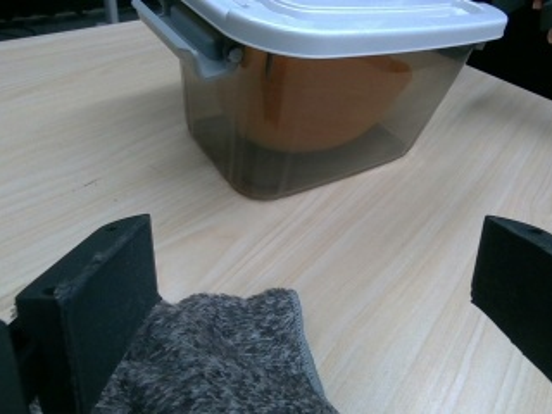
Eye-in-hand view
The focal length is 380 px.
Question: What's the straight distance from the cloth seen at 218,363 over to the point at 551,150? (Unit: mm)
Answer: ~452 mm

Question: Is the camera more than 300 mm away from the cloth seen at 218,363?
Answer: no

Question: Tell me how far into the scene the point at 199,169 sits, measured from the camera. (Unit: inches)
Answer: ~11.9 in

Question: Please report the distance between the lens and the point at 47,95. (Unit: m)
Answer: ~0.343 m

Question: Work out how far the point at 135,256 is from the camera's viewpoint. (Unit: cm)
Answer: ~8.2 cm

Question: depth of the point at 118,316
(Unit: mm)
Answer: ~75 mm

